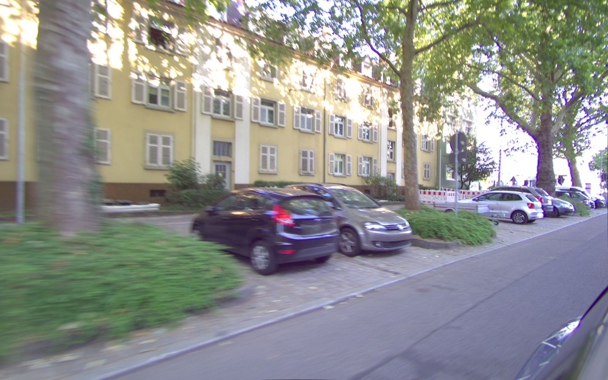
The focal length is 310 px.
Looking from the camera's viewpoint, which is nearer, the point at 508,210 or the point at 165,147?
the point at 508,210

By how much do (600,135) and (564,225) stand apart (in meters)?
31.4

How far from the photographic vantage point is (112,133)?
1475 centimetres

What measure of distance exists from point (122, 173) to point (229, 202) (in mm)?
11056

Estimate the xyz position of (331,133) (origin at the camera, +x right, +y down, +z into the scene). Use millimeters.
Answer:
(2390, -3907, 24047)

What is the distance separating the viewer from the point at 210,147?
69.4ft

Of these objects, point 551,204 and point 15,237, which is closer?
point 15,237

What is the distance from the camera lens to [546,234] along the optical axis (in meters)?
11.2

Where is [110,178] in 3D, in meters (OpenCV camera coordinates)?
(-8.89, -0.34, 14.70)

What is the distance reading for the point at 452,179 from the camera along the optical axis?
36.0 meters

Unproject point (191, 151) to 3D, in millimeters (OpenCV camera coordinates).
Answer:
(-5936, -1829, 17142)

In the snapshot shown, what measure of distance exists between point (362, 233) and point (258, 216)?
250cm

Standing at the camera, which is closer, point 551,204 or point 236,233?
point 236,233

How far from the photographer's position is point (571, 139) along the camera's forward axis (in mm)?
28561

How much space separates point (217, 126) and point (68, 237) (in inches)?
579

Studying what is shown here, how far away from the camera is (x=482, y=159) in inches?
1269

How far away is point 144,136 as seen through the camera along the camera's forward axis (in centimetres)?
1566

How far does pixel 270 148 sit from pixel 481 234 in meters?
14.2

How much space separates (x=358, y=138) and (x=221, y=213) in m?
21.2

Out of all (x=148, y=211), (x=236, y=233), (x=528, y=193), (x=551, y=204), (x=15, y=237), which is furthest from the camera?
(x=551, y=204)

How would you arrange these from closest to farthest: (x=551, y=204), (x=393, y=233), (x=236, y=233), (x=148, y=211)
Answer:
(x=236, y=233)
(x=393, y=233)
(x=148, y=211)
(x=551, y=204)

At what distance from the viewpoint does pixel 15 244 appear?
3652 mm

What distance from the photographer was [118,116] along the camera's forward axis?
587 inches
